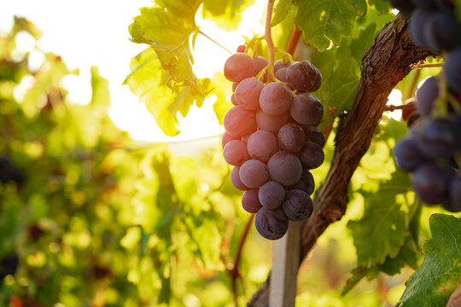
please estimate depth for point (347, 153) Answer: approx. 44.1 centimeters
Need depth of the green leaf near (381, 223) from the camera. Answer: approx. 52.2 centimeters
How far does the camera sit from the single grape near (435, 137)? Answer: approx. 25.7 centimeters
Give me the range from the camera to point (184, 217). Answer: approx. 61.7 centimeters
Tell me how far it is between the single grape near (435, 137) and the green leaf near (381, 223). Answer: approx. 27.7 centimeters
